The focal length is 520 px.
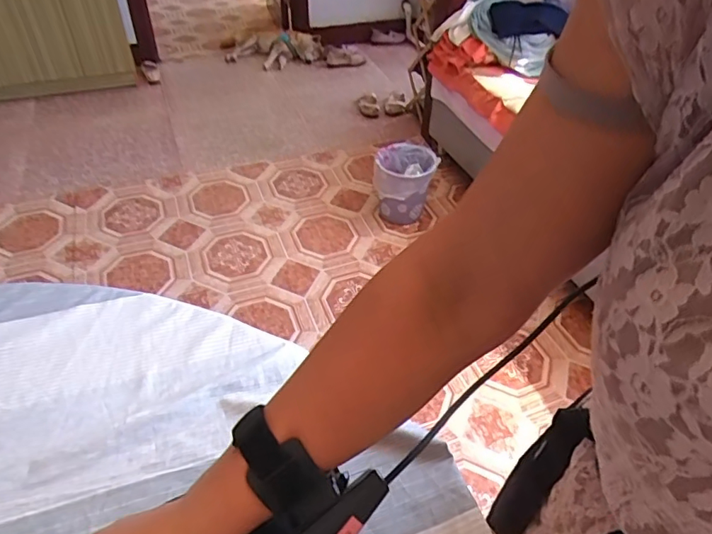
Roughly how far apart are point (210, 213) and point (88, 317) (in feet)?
4.770

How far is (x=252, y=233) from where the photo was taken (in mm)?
1883

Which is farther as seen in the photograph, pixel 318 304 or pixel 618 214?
pixel 318 304

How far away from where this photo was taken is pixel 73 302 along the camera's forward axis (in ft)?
1.896

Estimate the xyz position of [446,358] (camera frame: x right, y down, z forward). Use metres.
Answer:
(0.052, 0.053, 0.301)

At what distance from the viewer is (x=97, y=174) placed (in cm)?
216.9

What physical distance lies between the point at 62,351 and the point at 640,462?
51.8 cm

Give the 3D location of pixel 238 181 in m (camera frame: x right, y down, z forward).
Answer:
(-0.480, -0.350, 2.125)

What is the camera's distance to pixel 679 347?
0.627 ft

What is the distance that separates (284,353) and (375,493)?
223 millimetres

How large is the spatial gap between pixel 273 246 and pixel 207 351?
1349 mm

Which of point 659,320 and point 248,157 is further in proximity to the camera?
point 248,157

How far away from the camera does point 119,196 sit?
2.026 metres

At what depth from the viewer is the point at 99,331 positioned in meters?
0.546

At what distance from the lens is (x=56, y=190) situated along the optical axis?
82.12 inches

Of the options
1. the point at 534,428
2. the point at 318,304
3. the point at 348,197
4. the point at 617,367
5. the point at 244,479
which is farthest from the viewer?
the point at 348,197

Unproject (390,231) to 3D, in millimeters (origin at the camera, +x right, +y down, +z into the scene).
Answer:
(121, -126, 1833)

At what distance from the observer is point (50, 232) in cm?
189.0

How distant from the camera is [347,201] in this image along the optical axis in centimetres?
201.6

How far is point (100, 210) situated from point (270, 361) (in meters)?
1.737

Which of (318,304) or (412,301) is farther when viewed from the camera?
(318,304)

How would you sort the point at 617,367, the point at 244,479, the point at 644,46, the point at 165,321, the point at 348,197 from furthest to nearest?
the point at 348,197 → the point at 165,321 → the point at 244,479 → the point at 617,367 → the point at 644,46
